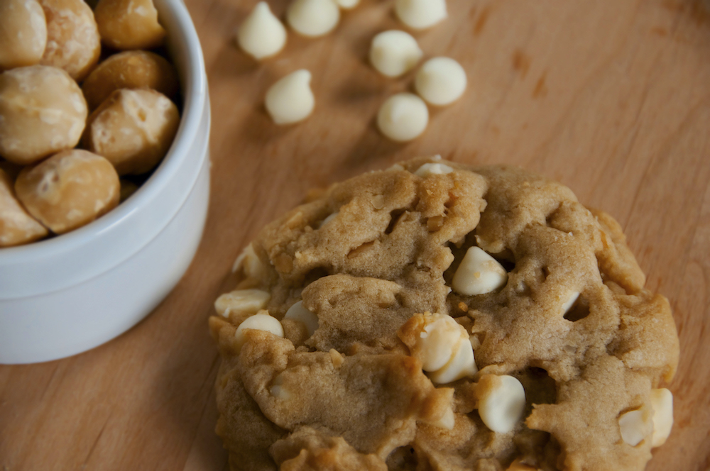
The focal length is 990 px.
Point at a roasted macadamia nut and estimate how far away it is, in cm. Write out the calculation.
Location: (69, 189)
Edge pixels: (18, 197), (118, 182)
Size in the image = sqrt((118 - 18)^2 + (197 - 182)^2) = 101 px
Actual size: about 1.9 cm
Distance = focal length * actual size / size in the image = 990 * 1.9 / 101 = 18.6 cm
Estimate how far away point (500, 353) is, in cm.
19.4
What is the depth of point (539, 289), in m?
0.197
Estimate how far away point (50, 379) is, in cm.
22.2
